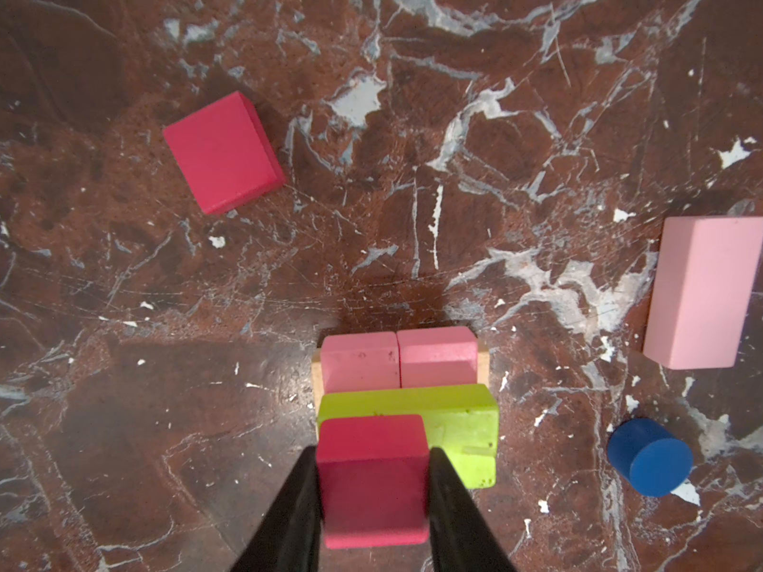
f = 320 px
Operator: Does the cube at 222,151 have a width above 20 mm? Answer yes or no.
Robot: Yes.
Operator: Camera stays still; the pink bar at 709,247 moves. Right or left to be horizontally centred?
Robot: Left.
Operator: To get the lime-green bar at 458,410 to the pink bar at 709,247, which way does it have to go in the frame: down or up?
Robot: Up.
Operator: Please state how far the pink bar at 709,247 has to travel left/right, up/down and forward/back, in directions relative to the camera, to get to the cube at 222,151.
Robot: Left by 187 mm, up by 30 mm, back by 13 mm.
Operator: Tell me whether the pink bar at 709,247 is left or right of the lime-green bar at 458,410 in the image.
Robot: Right.
